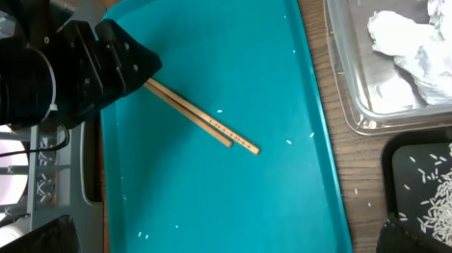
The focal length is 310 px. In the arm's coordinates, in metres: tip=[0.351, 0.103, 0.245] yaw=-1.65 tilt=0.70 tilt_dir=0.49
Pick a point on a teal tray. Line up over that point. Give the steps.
Teal tray: at (227, 215)
Where the gripper would land: (327, 186)
Error right in the picture ≈ -0.114 m
Error up in the picture ≈ -0.036 m
Picture right, in the arm's axes = (cos(yaw), sin(yaw)) = (cos(-1.65), sin(-1.65)) = (-0.079, -0.997)
Picture up, in the arm's axes = (-sin(yaw), cos(yaw)) = (0.997, -0.079)
Move = error right × picture right + error up × picture up = -0.114 × (-0.079, -0.997) + (-0.036) × (0.997, -0.079) = (-0.027, 0.117) m
New position = tip + move = (0.351, 0.103) + (-0.027, 0.117) = (0.324, 0.220) m
Length of the move = √((-0.027)² + 0.117²) = 0.120 m
Lined up before the move (within 0.02 m)? 0.120 ≥ 0.02, so no
